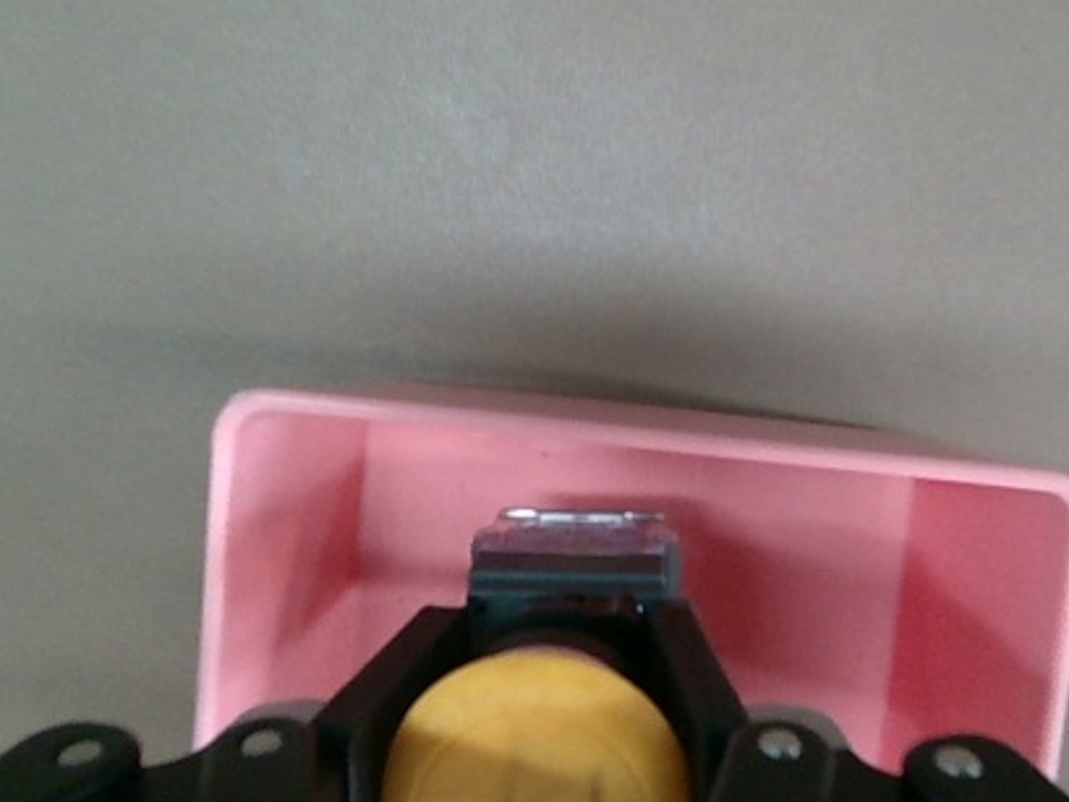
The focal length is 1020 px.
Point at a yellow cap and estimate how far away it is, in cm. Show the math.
Pixel: (537, 795)
Edge pixels: (385, 783), (686, 783)
Size in the image = 686 − 385 = 301 px
Physical size ≈ 3.7 cm
Distance from the camera = focal length × physical size ÷ size in the image = 1020 × 3.7 ÷ 301 = 12.5 cm
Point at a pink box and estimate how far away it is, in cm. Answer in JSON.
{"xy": [874, 586], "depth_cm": 23.7}
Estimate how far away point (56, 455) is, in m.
0.233
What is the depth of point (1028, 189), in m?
0.234
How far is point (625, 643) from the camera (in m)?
0.158
